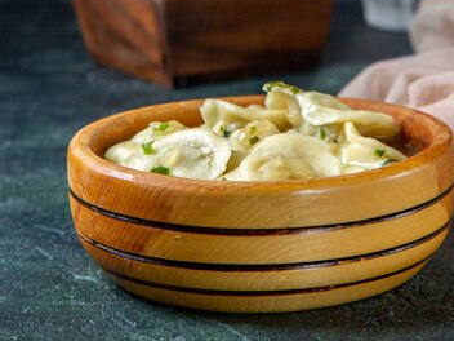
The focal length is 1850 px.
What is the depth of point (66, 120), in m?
1.00
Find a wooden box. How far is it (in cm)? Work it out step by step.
Position in the image: (200, 8)
Opposite edges: (74, 3), (329, 10)
Apparent span = √((329 - 74)² + (10 - 3)²) = 255 px
Actual span ≈ 14.9 cm
Distance from the camera = focal length × actual span / apparent span = 1850 × 14.9 / 255 = 108.1 cm
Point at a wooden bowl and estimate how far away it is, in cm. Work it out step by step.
Position in the image: (262, 221)
Opposite edges: (76, 221), (448, 221)
Apparent span = 448 - 76 = 372 px
Actual span ≈ 15.1 cm
Distance from the camera = focal length × actual span / apparent span = 1850 × 15.1 / 372 = 75.1 cm
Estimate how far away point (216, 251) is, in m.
0.74
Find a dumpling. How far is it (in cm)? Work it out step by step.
Position in the image: (177, 154)
Opposite edges: (105, 155), (231, 153)
Apparent span = √((231 - 105)² + (155 - 153)²) = 126 px
Actual span ≈ 5.3 cm
Distance from the camera = focal length × actual span / apparent span = 1850 × 5.3 / 126 = 77.8 cm
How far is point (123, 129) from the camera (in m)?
0.81
